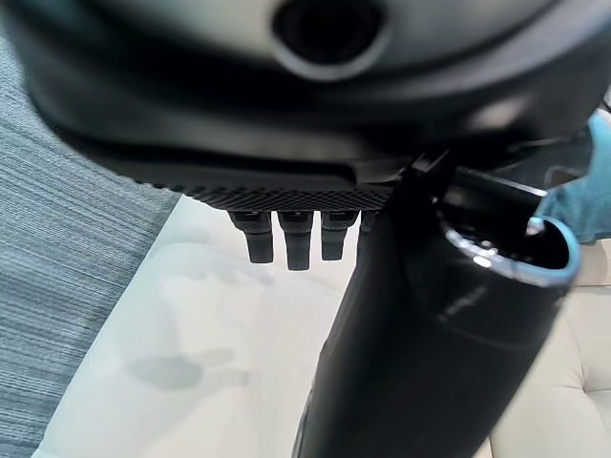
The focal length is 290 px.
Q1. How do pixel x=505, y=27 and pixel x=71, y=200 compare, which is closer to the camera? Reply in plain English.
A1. Pixel x=505, y=27 is closer.

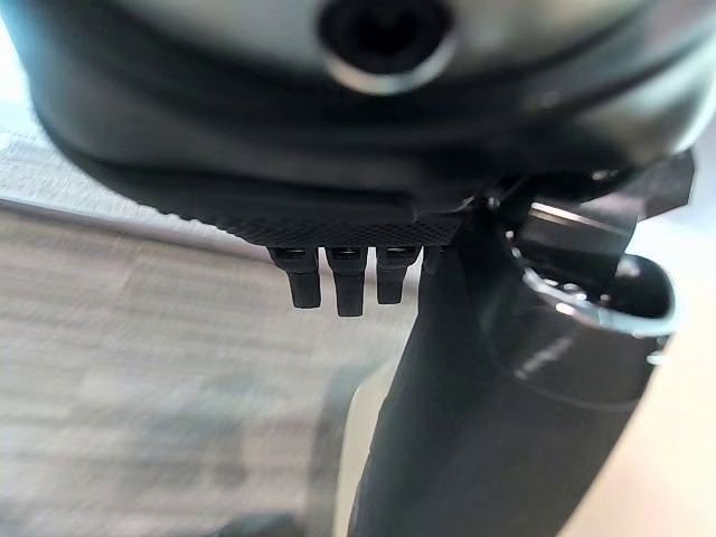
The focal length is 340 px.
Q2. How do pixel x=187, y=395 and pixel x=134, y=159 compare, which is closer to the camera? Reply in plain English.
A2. Pixel x=134, y=159 is closer.

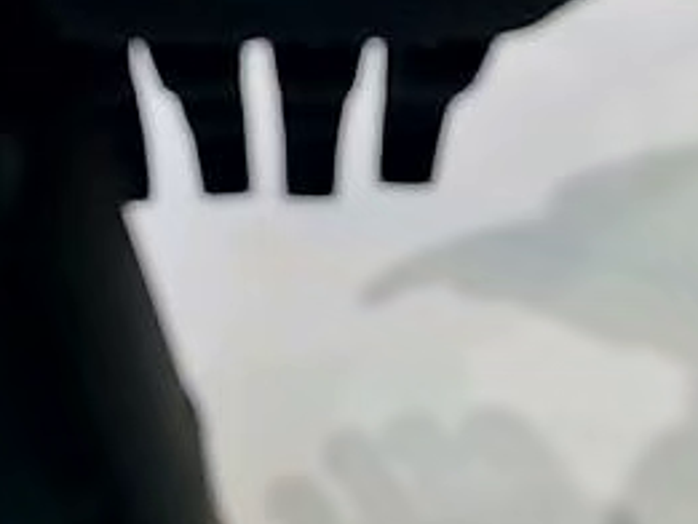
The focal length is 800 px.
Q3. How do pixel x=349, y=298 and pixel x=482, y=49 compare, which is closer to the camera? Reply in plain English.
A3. Pixel x=482, y=49 is closer.

